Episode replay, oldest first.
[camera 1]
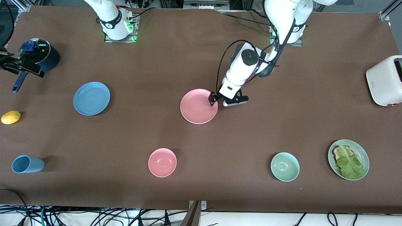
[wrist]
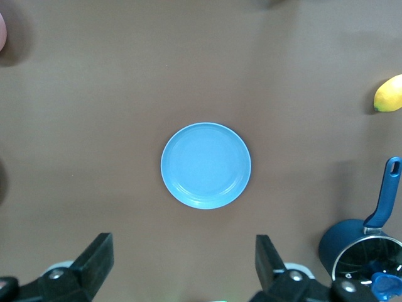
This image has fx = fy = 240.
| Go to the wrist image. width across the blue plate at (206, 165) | 20.2 cm |
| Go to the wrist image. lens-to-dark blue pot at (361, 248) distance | 51.4 cm |
